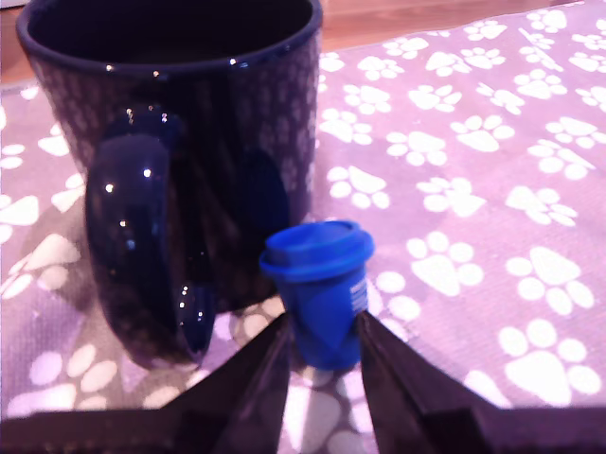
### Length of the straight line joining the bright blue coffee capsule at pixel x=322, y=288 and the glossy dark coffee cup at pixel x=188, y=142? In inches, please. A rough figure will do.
Around 2 in.

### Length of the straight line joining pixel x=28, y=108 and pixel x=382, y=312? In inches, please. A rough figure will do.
Around 9 in.

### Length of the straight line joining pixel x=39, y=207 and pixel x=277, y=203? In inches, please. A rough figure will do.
Around 5 in.

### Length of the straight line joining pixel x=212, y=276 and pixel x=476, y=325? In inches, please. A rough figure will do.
Around 4 in.

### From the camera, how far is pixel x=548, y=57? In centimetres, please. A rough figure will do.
Pixel x=548, y=57 sits about 31 cm away.

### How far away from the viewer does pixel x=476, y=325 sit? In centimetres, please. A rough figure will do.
Roughly 16 cm.

